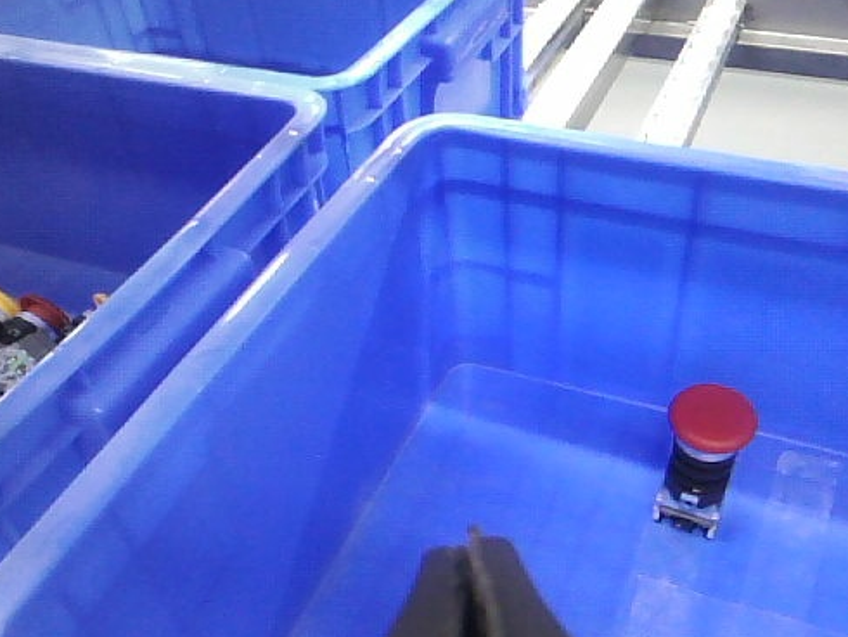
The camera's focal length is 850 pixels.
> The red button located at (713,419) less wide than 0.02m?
no
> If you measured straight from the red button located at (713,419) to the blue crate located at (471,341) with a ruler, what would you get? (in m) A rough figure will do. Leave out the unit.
0.17
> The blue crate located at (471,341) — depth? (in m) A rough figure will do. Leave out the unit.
0.51
